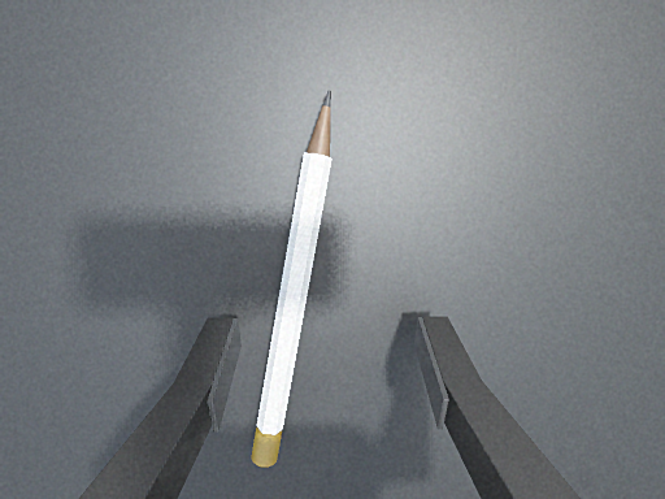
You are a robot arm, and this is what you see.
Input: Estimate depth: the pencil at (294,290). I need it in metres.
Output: 0.128 metres from the camera.
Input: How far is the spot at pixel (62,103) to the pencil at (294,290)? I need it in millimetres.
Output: About 91 millimetres.
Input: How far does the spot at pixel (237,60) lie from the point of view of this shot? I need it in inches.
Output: Estimated at 4.9 inches.
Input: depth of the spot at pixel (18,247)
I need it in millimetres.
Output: I'd estimate 128 millimetres.
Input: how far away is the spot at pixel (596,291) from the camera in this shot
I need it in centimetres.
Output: It's about 14.5 centimetres away.
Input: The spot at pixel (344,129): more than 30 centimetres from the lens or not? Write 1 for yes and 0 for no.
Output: 0
